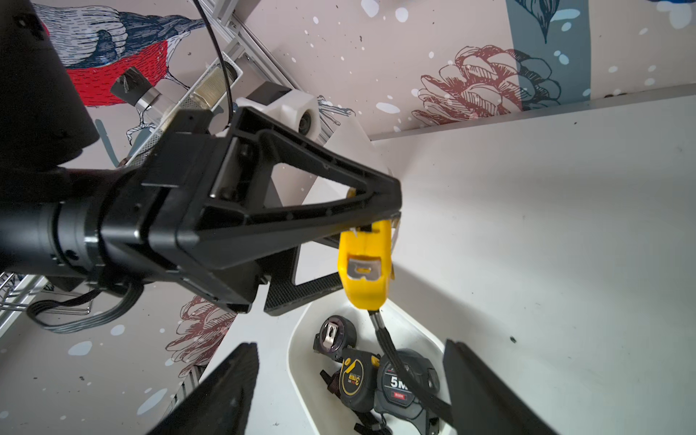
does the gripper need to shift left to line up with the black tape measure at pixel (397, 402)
no
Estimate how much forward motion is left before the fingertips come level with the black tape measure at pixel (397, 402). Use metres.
0.091 m
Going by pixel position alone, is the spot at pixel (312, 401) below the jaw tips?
yes
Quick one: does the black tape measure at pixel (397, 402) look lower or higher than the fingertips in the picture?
lower
